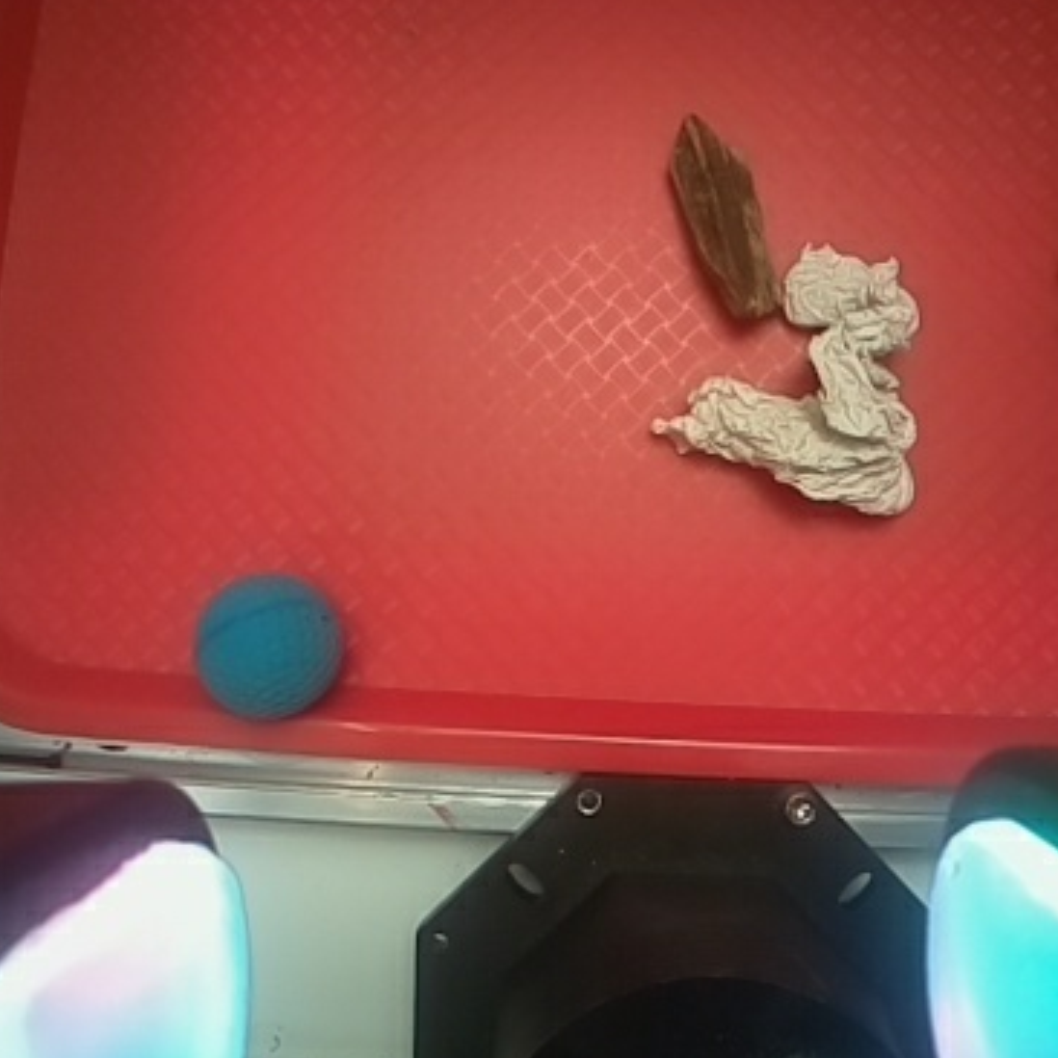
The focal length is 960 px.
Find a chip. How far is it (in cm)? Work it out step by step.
Location: (721, 218)
Opposite edges: (692, 118), (753, 323)
Span in the image = √((753 - 692)² + (323 - 118)²) = 214 px
Physical span ≈ 6.7 cm
Depth = focal length × physical span / span in the image = 960 × 6.7 / 214 = 30.1 cm
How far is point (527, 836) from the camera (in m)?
0.267
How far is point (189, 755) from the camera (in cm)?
29.3
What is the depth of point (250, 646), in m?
0.265
